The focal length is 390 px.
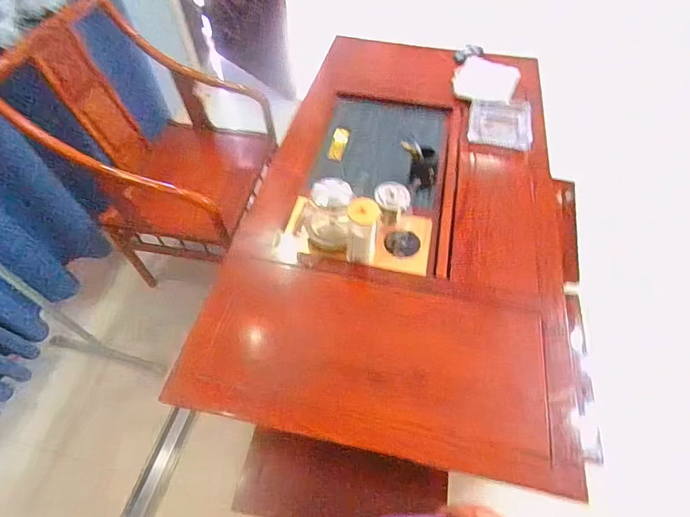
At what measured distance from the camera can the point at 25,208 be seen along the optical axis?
126.1 centimetres

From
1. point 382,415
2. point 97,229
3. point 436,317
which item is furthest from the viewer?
point 97,229

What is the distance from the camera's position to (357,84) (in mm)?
1811

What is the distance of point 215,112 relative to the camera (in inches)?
104.64

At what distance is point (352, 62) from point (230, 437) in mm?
1602

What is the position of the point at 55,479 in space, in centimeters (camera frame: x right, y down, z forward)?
(-90.0, 68.8, 122.3)

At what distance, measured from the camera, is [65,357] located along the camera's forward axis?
4.431 ft

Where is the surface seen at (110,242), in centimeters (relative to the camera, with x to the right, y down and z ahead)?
(-89.6, -6.0, 150.9)

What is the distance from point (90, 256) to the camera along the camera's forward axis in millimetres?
1472

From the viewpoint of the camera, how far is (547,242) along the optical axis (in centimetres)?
97.4

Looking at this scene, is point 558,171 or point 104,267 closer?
point 104,267

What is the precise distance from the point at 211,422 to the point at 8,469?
0.613 metres

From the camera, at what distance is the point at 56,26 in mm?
1142

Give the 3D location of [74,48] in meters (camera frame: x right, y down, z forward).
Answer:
(-0.822, -0.638, 1.195)

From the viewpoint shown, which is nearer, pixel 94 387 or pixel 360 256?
pixel 360 256

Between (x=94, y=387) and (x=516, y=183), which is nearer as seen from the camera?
(x=516, y=183)

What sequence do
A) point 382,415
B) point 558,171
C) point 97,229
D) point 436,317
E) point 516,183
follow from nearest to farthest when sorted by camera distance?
point 382,415 < point 436,317 < point 516,183 < point 97,229 < point 558,171

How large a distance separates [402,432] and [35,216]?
4.388ft

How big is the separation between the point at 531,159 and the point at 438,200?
1.197 ft

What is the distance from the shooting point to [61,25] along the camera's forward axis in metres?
1.154

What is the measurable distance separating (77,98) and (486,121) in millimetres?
1294

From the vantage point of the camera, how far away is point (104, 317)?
1.450 m

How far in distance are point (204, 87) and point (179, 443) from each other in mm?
2008
